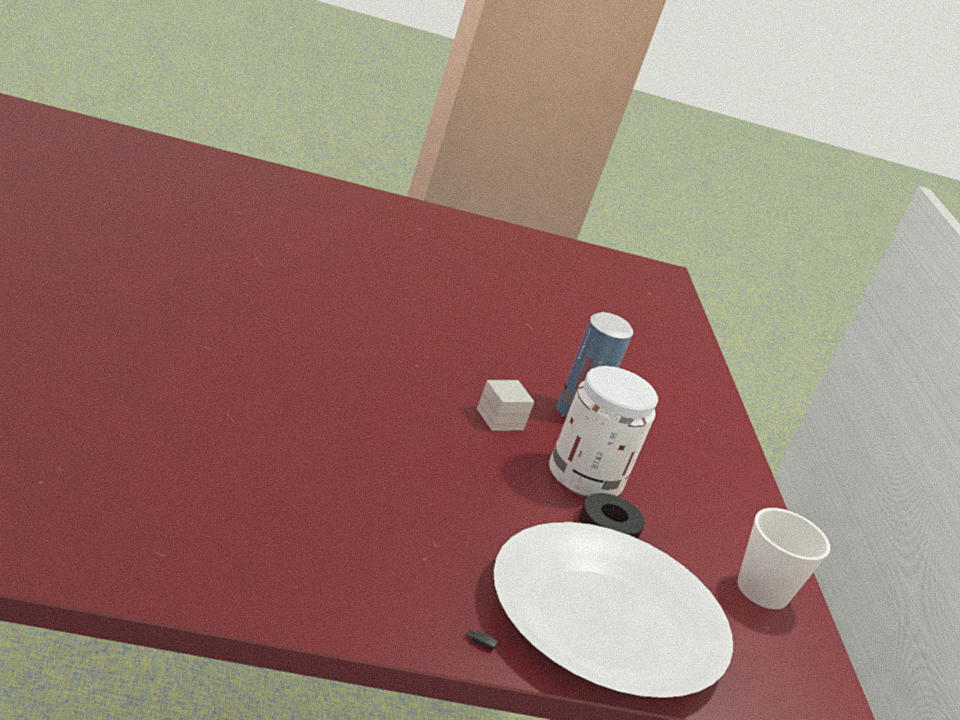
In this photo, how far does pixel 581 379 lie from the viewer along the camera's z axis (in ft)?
5.33

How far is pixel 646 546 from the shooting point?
4.706 feet

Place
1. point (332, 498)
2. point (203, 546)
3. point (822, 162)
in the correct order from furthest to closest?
point (822, 162)
point (332, 498)
point (203, 546)

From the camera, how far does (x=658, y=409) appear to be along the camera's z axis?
1750 mm

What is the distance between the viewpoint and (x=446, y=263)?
193.0 centimetres

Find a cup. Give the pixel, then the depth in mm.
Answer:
(777,567), 1412 mm

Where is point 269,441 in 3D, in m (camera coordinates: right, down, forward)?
(-0.222, 0.086, 1.434)

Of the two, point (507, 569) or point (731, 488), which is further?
point (731, 488)

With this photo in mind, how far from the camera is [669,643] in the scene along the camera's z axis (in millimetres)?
1338

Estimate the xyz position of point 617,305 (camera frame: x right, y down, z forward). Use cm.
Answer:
(20.0, -7.9, 198.2)

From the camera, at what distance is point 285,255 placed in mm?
1804

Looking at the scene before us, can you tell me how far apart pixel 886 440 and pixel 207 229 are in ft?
3.46

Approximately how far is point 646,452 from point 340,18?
4.19 meters

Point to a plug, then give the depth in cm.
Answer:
[482, 639], 125.5 cm

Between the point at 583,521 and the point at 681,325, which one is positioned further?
the point at 681,325

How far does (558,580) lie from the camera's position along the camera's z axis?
4.500 feet

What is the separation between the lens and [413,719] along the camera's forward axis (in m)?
2.29

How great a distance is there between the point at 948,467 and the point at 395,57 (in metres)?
3.77

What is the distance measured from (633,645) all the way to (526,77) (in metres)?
1.97
